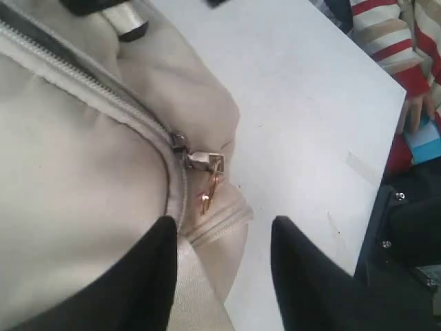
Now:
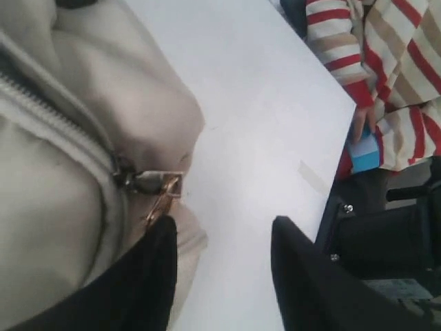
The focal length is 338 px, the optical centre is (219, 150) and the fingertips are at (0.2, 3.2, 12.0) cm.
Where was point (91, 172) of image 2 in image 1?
[157, 146]
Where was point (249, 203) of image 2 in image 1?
[295, 190]
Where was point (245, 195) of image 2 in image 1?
[291, 183]
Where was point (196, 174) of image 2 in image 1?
[241, 164]
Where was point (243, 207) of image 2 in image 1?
[289, 194]
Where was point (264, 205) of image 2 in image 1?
[310, 191]
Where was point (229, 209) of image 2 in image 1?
[276, 195]
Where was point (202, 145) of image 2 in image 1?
[247, 139]
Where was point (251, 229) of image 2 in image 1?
[298, 213]
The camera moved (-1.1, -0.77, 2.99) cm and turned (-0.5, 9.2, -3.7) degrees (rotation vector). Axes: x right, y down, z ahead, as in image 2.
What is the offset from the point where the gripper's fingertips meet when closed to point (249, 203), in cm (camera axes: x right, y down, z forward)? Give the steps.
In image 1: (295, 190)
Lens distortion: small, but the shift is too small to rely on once the turn is undone
Depth by eye ≈ 35.5 cm
Right of the camera = (x - centre x) · depth / focal length = (249 - 219) · 35.5 / 338 = 3.2 cm
Down from the camera = (y - centre y) · depth / focal length = (203 - 150) · 35.5 / 338 = 5.6 cm
From the fingertips = (right, down, depth) - fingertips = (3.2, 5.6, 35.5) - (0.2, 3.2, 12.0) = (3.0, 2.4, 23.5) cm
Between the fingers? no
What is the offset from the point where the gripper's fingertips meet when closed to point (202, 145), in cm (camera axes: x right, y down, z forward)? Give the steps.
In image 1: (247, 139)
Lens distortion: small
With the camera's turn undone = (247, 139) rotated by (0.5, -9.2, 3.7) degrees = (193, 136)
Disparity in x = 193 - 202 = -9 px, too small to triangulate
Depth by eye ≈ 34.9 cm
Right of the camera = (x - centre x) · depth / focal length = (202 - 219) · 34.9 / 338 = -1.8 cm
Down from the camera = (y - centre y) · depth / focal length = (145 - 150) · 34.9 / 338 = -0.5 cm
From the fingertips = (right, down, depth) - fingertips = (-1.8, -0.5, 34.9) - (0.2, 3.2, 12.0) = (-2.0, -3.7, 22.9) cm
Between the fingers? no
